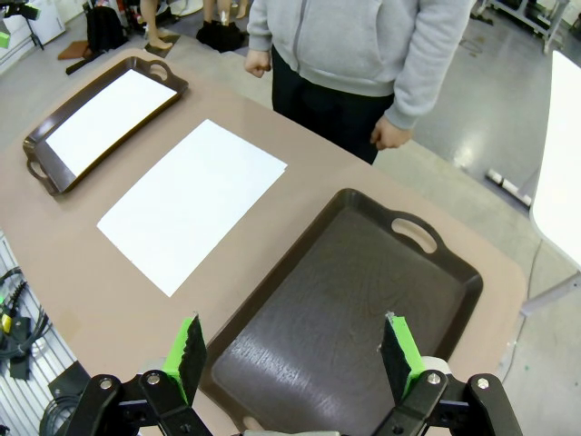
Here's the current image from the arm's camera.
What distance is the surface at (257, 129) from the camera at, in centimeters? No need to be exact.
58
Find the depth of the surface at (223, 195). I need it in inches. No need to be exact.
20
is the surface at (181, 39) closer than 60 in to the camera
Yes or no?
No
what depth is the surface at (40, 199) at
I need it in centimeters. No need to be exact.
52
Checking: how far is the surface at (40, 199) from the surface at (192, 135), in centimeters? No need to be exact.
33
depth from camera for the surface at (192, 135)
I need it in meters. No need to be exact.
0.57
